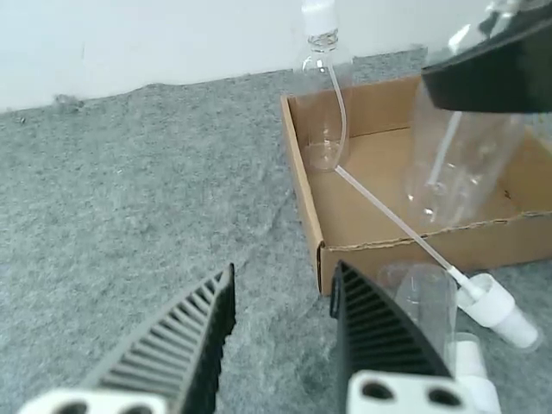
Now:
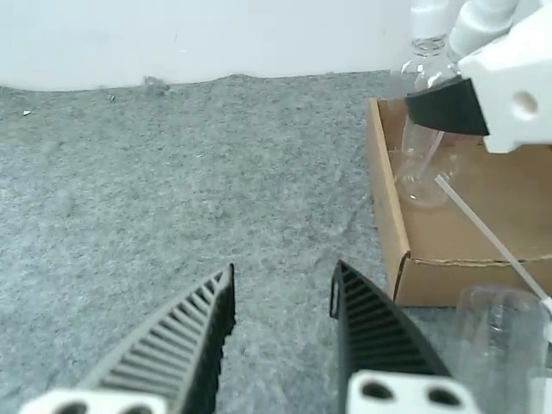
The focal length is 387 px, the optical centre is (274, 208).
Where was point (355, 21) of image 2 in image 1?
[264, 21]
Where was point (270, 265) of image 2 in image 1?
[199, 273]
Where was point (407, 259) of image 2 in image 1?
[322, 249]
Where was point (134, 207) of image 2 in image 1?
[54, 233]
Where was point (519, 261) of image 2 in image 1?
[422, 237]
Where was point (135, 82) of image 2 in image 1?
[46, 101]
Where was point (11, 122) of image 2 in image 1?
out of view
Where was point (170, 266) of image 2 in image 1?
[96, 289]
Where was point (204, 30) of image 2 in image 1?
[112, 42]
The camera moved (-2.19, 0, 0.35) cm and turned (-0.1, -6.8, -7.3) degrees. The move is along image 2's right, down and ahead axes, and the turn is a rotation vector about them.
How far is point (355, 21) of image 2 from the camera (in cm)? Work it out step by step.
Match in image 1: (264, 21)
Lens distortion: small
Without the rotation = (264, 21) rotated by (0.1, 6.8, 7.3) degrees = (334, 22)
Parallax in x = 334 - 355 = -21 px
Pixels from centre = 334 - 274 = 60 px
Depth = (focal length × move right - pixels from centre × move ahead) / parallax = (387 × (-2.19) - 60 × 0.35) / (-21) = (-847.53 - 21) / (-21) = -868.53 / (-21) = 41.4 cm
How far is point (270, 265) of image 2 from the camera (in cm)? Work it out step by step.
Match in image 1: (199, 273)
Lens distortion: small
Without the rotation = (199, 273) rotated by (0.1, 6.8, 7.3) degrees = (238, 264)
Parallax in x = 238 - 270 = -32 px
Pixels from centre = 238 - 274 = -36 px
Depth = (focal length × move right - pixels from centre × move ahead) / parallax = (387 × (-2.19) - (-36) × 0.35) / (-32) = (-847.53 - (-12.6)) / (-32) = -834.93 / (-32) = 26.1 cm
